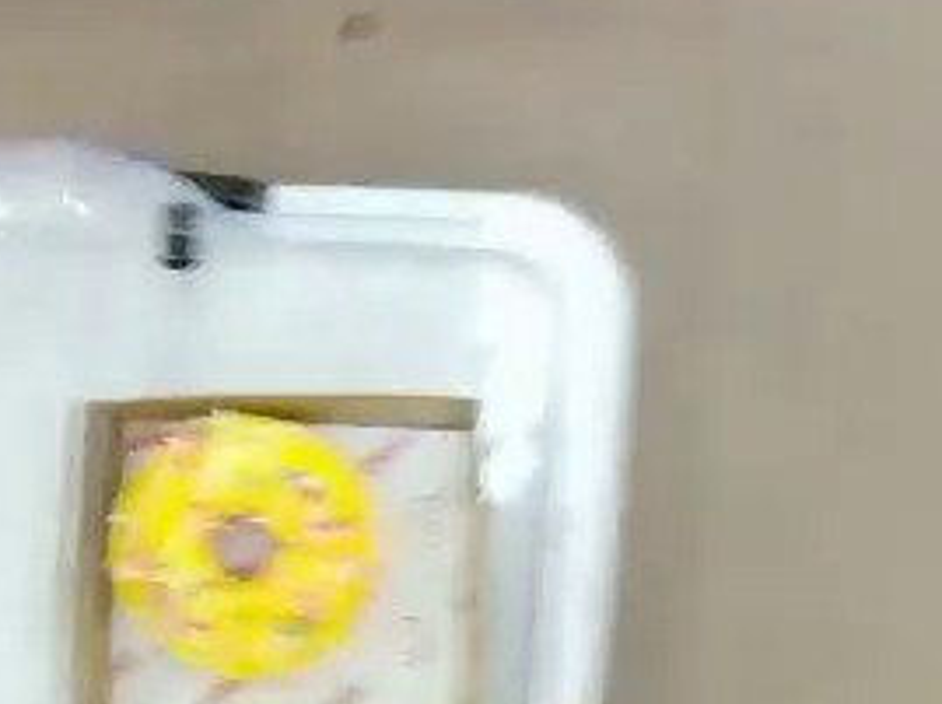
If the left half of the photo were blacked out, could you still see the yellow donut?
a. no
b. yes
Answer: a. no
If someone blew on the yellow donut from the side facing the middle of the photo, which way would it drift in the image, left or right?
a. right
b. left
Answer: b. left
